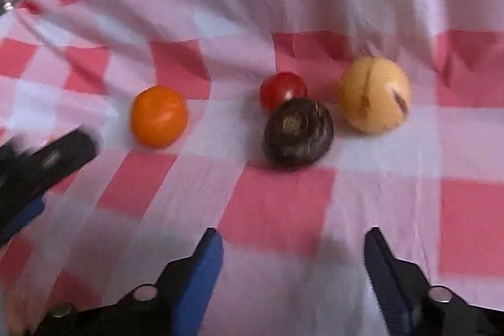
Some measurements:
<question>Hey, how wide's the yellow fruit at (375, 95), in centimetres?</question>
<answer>4.0 cm</answer>
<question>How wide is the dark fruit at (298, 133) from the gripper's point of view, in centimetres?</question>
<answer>3.7 cm</answer>
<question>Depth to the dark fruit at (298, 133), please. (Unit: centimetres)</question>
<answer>16.2 cm</answer>
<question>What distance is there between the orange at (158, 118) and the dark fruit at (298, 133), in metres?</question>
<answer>0.100 m</answer>
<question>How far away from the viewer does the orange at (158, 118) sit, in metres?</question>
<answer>0.191 m</answer>
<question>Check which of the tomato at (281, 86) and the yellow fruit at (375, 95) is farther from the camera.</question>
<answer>The tomato</answer>
